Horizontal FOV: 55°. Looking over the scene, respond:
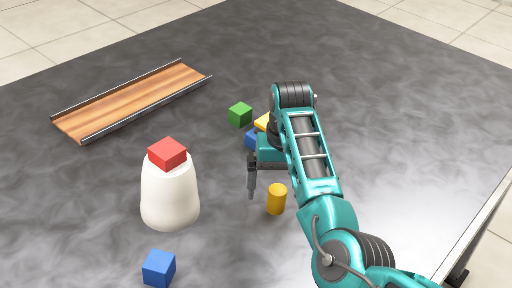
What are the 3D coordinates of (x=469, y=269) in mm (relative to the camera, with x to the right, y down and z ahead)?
(857, 504, 1969)

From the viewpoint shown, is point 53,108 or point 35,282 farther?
point 53,108

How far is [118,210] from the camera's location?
959 mm

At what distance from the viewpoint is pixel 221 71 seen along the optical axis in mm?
1381

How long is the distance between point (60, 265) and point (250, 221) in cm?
35.2

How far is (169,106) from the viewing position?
1.235m

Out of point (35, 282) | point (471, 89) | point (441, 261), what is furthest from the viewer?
point (471, 89)

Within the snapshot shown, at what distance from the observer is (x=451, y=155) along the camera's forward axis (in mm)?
1165

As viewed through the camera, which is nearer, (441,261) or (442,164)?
(441,261)

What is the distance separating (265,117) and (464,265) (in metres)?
1.168

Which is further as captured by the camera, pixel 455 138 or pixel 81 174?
pixel 455 138

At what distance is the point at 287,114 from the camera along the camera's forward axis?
74.9 centimetres

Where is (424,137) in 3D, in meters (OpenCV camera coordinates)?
(0.416, -0.016, 1.212)

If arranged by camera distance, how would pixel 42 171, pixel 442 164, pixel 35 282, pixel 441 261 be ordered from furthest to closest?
pixel 442 164
pixel 42 171
pixel 441 261
pixel 35 282

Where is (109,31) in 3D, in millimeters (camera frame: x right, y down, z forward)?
(-979, -751, 3277)

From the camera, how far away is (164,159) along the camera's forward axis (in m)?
0.845

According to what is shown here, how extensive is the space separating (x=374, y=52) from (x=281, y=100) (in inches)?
33.89

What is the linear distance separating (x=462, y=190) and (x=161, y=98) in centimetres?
74.0

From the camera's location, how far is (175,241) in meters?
0.911

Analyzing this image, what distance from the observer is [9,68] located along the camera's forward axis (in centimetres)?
284.9

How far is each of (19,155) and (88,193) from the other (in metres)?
0.202

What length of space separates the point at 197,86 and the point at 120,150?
0.951 feet

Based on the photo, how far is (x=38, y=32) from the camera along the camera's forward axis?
3.199 metres
